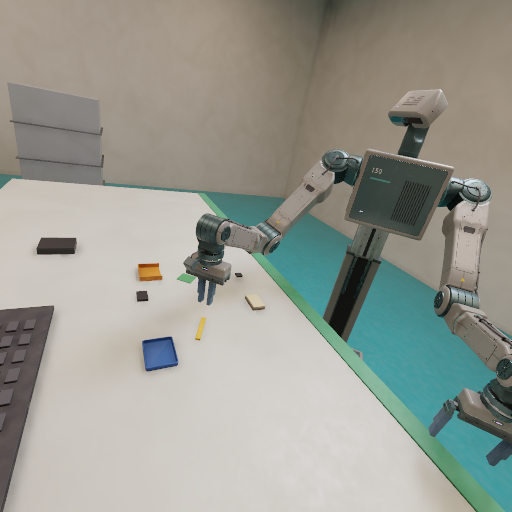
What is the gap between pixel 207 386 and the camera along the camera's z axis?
0.692m

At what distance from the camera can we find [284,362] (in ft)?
2.663

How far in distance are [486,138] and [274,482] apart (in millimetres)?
3722

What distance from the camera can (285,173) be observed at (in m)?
6.136

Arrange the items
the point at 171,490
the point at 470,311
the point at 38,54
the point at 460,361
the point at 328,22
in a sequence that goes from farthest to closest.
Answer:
the point at 328,22 > the point at 38,54 > the point at 460,361 > the point at 470,311 > the point at 171,490

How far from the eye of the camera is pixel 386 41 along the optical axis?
12.896 feet

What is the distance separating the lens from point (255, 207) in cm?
520.2

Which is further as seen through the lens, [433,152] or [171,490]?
[433,152]

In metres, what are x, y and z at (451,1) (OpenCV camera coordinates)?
(2.205, -2.870, 3.178)

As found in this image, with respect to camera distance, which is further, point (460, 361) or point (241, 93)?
point (241, 93)

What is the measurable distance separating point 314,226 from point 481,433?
3.542 meters

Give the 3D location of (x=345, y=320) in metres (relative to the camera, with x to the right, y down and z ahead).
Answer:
(0.468, 0.338, 1.475)

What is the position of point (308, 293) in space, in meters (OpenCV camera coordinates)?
(0.513, 0.366, 2.751)

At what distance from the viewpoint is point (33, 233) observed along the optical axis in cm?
120.1

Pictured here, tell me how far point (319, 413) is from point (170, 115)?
16.854ft

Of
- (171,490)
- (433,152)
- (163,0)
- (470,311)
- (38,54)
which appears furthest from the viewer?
(163,0)

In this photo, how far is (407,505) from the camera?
541mm

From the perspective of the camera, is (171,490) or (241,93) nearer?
(171,490)

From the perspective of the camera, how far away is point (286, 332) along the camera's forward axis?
934 mm

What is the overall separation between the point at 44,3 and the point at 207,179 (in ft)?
10.181

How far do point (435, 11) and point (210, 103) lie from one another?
3.315 metres

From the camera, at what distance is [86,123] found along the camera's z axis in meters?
2.436

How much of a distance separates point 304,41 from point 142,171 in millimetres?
3718
